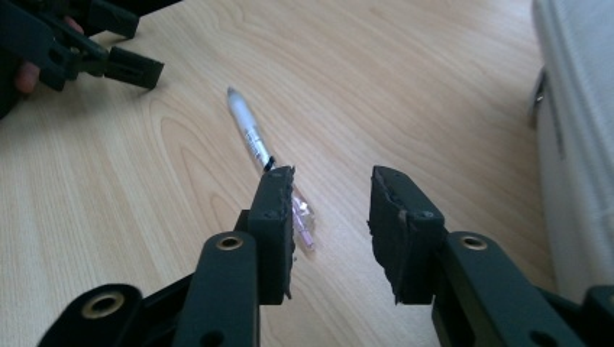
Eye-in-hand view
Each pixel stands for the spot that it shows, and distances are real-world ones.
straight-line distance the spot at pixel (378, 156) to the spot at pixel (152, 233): 6 inches
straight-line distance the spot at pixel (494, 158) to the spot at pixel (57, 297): 10 inches
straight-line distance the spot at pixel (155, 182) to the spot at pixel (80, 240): 2 inches
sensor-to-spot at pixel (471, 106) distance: 9 inches
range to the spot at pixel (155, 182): 8 inches
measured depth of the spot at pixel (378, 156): 8 inches
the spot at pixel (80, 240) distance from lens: 7 inches
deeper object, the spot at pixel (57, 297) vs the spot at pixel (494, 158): the spot at pixel (494, 158)
